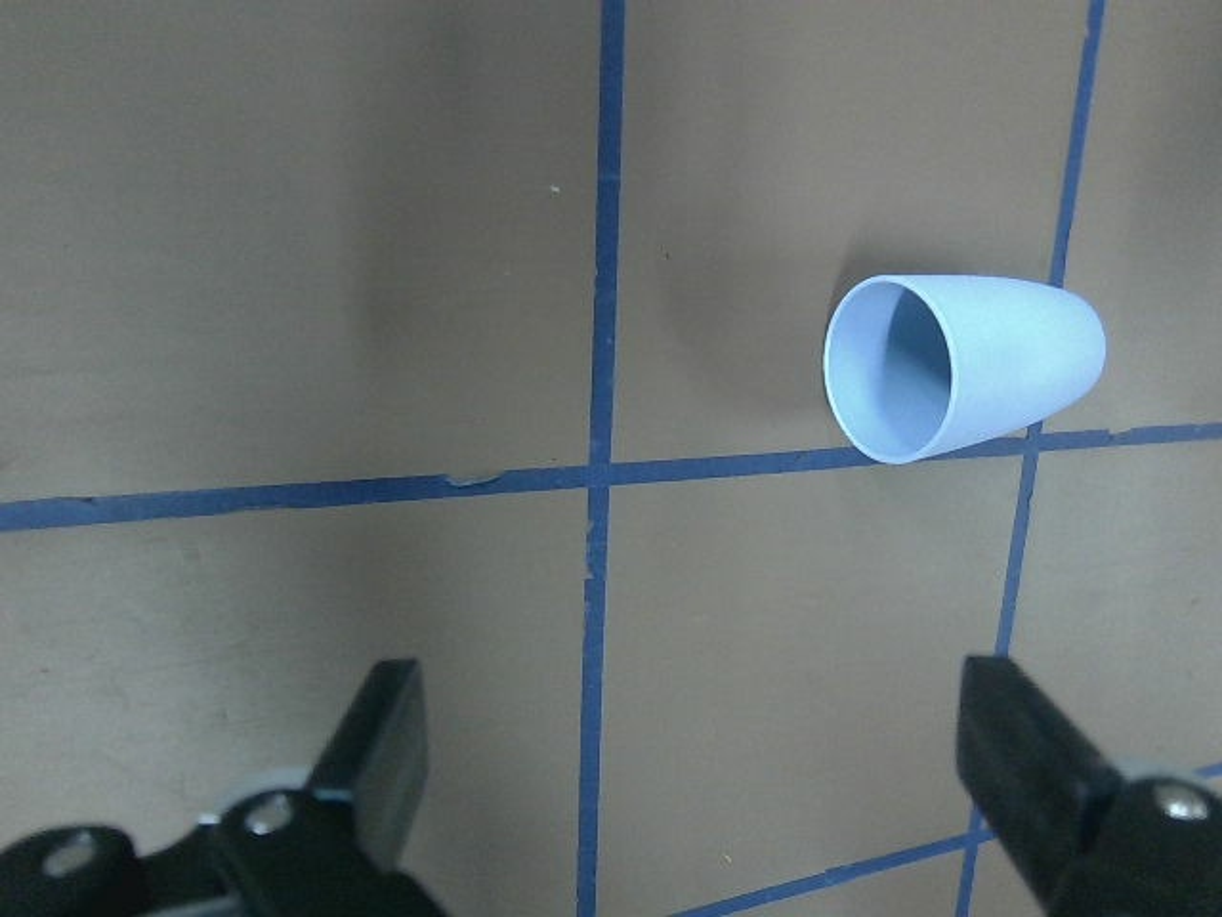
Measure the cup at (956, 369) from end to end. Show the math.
Physical span ≈ 12.2 cm
Opposite edges: (823, 369), (1100, 369)
Span in pixels = 1100 − 823 = 277 px
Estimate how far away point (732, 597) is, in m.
0.419
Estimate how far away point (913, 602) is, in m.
0.461
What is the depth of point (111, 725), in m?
0.331
